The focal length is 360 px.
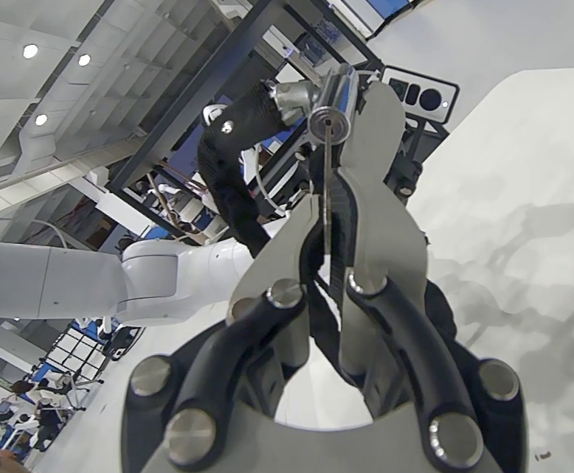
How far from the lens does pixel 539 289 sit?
311 millimetres

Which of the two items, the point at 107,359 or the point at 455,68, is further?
the point at 107,359

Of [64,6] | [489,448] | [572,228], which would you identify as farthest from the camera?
[64,6]

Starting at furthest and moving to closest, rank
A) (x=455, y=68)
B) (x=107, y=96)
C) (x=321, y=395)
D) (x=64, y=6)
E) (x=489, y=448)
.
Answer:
(x=107, y=96) > (x=64, y=6) > (x=455, y=68) > (x=321, y=395) > (x=489, y=448)

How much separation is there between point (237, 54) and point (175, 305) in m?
0.835

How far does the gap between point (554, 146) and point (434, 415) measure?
47.6cm

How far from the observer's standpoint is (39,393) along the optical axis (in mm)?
4855

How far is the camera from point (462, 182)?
0.514 meters

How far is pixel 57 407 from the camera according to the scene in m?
4.953

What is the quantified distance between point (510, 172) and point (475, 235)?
108 mm

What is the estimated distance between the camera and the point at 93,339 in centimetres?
514.0

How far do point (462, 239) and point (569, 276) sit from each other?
0.520ft

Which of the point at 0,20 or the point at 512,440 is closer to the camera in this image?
the point at 512,440

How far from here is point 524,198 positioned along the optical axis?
388mm

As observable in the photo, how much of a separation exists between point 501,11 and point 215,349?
3567 mm

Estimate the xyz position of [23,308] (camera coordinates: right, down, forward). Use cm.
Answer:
(-30.7, 8.3, 45.3)

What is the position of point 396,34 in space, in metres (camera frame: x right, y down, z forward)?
(1.529, -2.911, 4.593)

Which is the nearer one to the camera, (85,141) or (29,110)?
(29,110)

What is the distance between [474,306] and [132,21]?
23.140 feet

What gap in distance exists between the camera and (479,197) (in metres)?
0.458

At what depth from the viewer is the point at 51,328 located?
580.7cm

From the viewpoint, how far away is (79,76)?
578.9cm

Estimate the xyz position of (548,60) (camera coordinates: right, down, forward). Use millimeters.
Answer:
(1432, -967, 1625)
